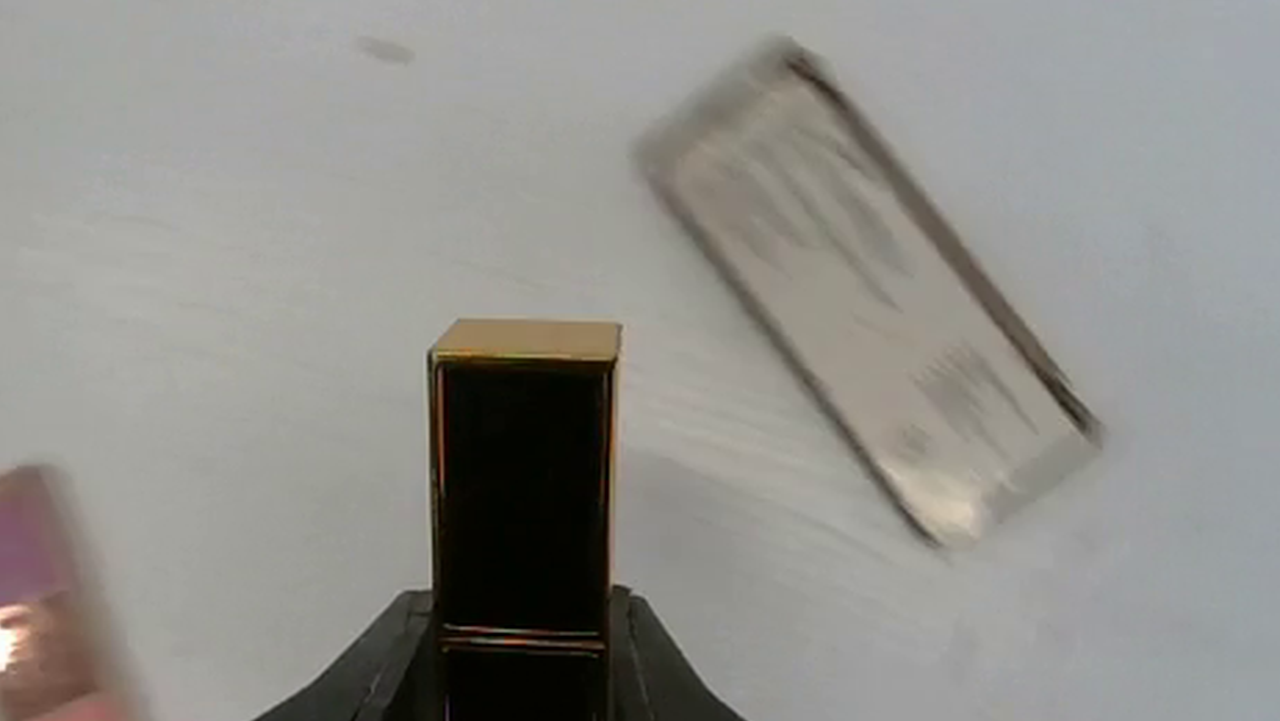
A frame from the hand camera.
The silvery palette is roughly 5.3 cm across.
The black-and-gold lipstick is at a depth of 13.3 cm.
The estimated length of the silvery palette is 14.1 cm.
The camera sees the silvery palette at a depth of 28.2 cm.
